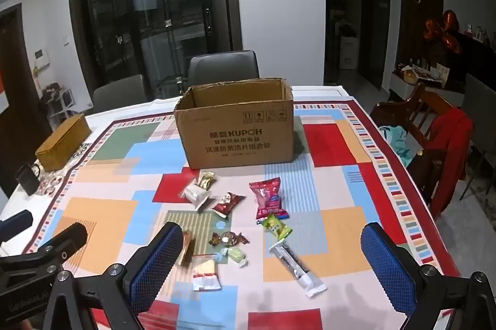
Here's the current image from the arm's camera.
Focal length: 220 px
Question: Give the depth of the cardboard box @ (228, 124) relative to the camera.
Answer: Approx. 41 cm

Question: Do you know how wide the cardboard box @ (228, 124) is?
Answer: Approx. 23 cm

